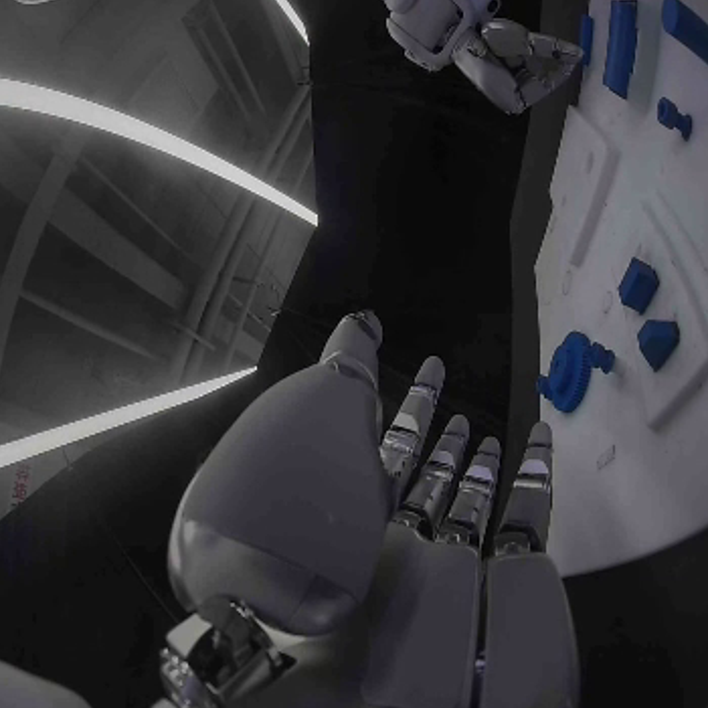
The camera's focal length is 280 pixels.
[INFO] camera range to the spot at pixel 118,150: 1.46 m
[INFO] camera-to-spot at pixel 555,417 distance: 0.22 m
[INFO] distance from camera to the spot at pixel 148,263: 1.96 m
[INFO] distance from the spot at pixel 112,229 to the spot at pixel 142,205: 0.33 m
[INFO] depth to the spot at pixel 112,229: 1.59 m
